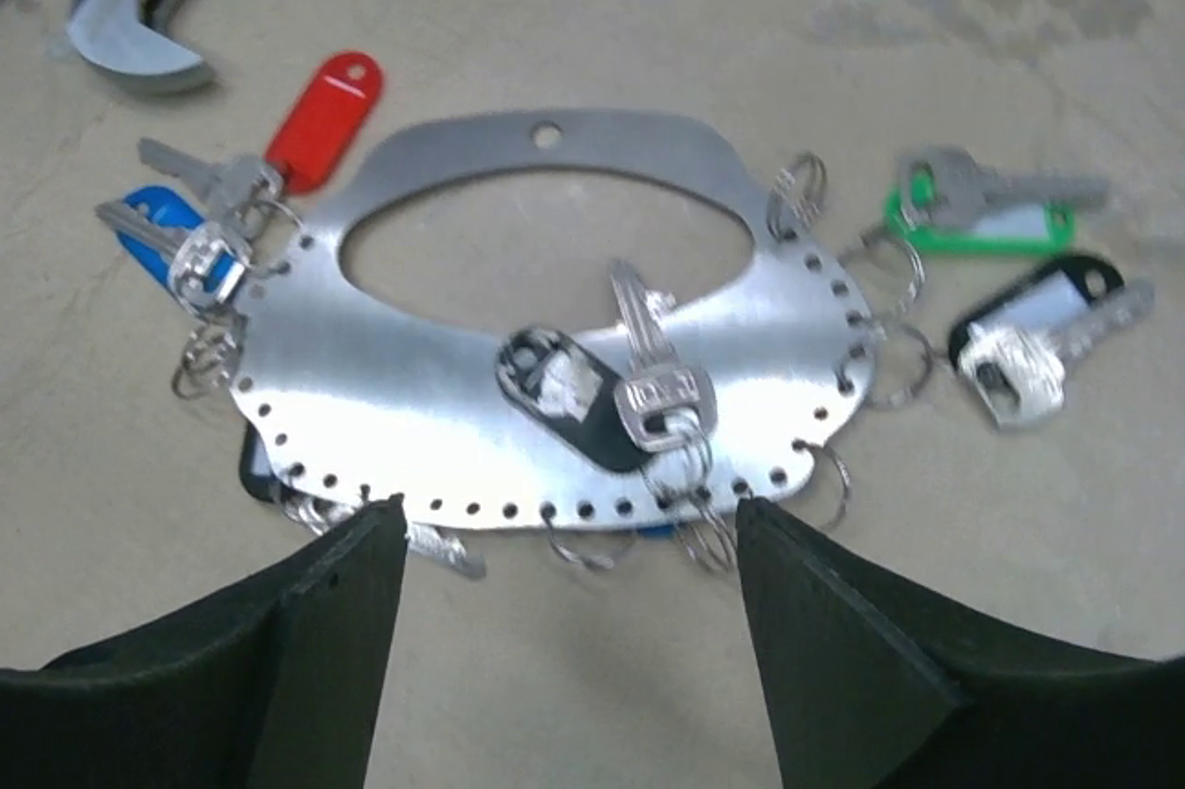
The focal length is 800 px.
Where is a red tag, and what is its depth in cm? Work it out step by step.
Position in the image: (325, 118)
Edge pixels: (284, 182), (366, 55)
Apparent size = √((366 - 284)² + (182 - 55)²) = 151 px
True size ≈ 4.6 cm
Distance from the camera = focal length · true size / apparent size = 800 · 4.6 / 151 = 24.4 cm
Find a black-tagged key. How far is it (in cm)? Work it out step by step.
Position in the image: (558, 380)
Edge pixels: (503, 343), (628, 434)
Apparent size = √((628 - 503)² + (434 - 343)²) = 155 px
True size ≈ 4.2 cm
Distance from the camera = focal length · true size / apparent size = 800 · 4.2 / 155 = 21.7 cm
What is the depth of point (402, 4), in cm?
24.7
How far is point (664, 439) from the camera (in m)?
0.204
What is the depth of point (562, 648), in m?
0.200
